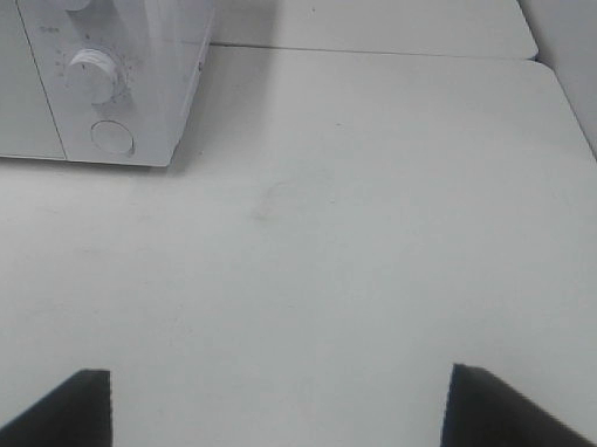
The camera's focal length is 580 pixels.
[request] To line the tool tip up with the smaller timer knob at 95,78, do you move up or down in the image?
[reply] Up.
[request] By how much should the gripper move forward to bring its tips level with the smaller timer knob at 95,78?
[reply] Approx. 360 mm.
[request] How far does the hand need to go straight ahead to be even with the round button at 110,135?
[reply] Approx. 404 mm.
